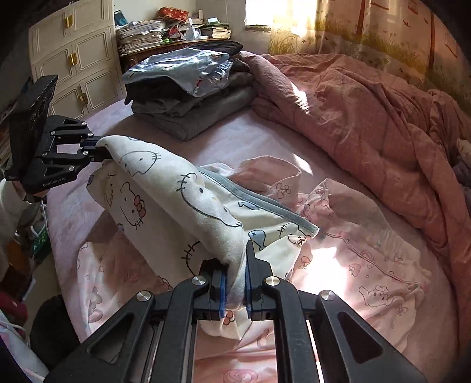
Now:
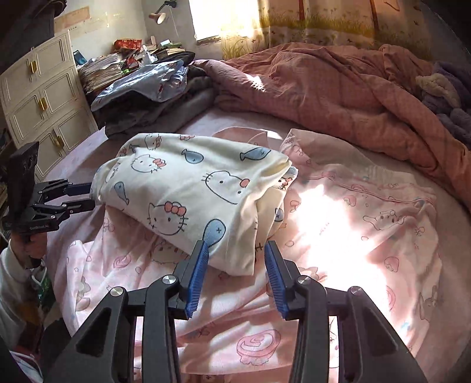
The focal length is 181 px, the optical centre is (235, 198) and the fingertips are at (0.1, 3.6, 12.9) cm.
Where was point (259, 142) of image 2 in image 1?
[290, 185]
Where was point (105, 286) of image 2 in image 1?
[117, 301]
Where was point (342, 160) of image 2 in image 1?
[362, 217]
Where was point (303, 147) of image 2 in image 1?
[331, 197]
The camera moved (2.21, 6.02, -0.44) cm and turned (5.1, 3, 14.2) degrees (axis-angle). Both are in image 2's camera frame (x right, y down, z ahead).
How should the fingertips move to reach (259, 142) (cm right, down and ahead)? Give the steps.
Match in image 1: (290, 185)
Lens distortion: small
With the camera's turn undone = (290, 185) rotated by (-5.1, -3, -14.2) degrees = (277, 189)
Shift in y = 189 - 142 = 47 px
Pixels from centre = 189 - 198 = -9 px
Depth = (focal length × move down - pixels from centre × move ahead) / shift = (181 × 6.02 - (-9) × (-0.44)) / 47 = (1089.62 - 3.96) / 47 = 1085.66 / 47 = 23.1 cm
Right of the camera ≈ 3.2 cm
Down from the camera ≈ -7.5 cm
From the fingertips = (right, down, depth) - fingertips = (3.2, -7.5, 23.1) - (0.1, 3.6, 12.9) = (3.1, -11.1, 10.2) cm
Would closing now pinch that exact spot? no
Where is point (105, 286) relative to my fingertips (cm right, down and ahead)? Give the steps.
Match in image 1: (117, 301)
Lens distortion: too large to triangulate
Depth ≈ 11.9 cm
Right of the camera ≈ -11.8 cm
Down from the camera ≈ 8.0 cm
From the fingertips = (right, down, depth) - fingertips = (-11.8, 8.0, 11.9) - (0.1, 3.6, 12.9) = (-11.9, 4.4, -1.0) cm
Would closing now pinch that exact spot? no
